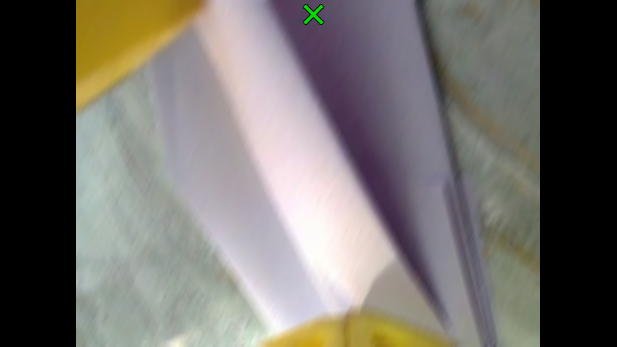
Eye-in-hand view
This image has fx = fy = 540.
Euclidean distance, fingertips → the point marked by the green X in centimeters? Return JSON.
{"answer_cm": 5.6}
